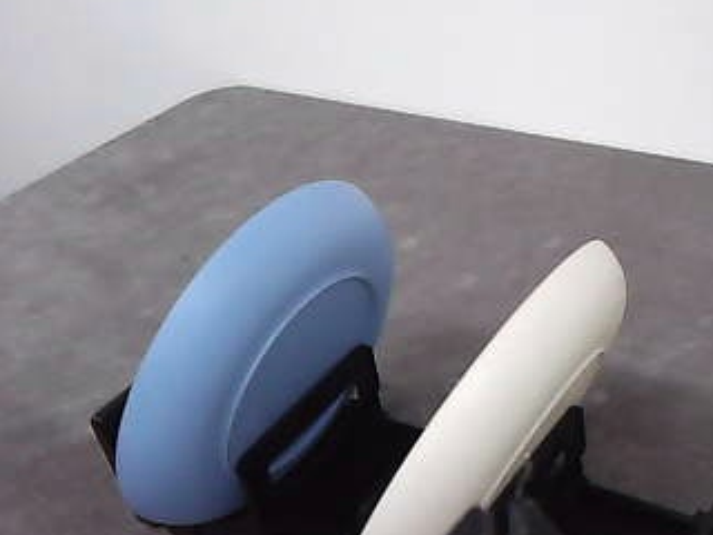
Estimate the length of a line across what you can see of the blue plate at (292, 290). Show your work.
True size ≈ 18.6 cm
Edge pixels: (128, 500), (371, 204)
Size in pixels = √((371 - 128)² + (500 - 204)²) = 383 px
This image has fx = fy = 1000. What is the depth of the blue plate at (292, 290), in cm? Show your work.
Depth = focal length × true size / size in pixels = 1000 × 18.6 / 383 = 48.6 cm
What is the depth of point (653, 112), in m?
0.845
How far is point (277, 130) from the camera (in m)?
1.015
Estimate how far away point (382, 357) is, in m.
0.684
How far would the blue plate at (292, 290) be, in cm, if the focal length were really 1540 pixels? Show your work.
Depth = focal length × true size / size in pixels = 1540 × 18.6 / 383 = 74.8 cm
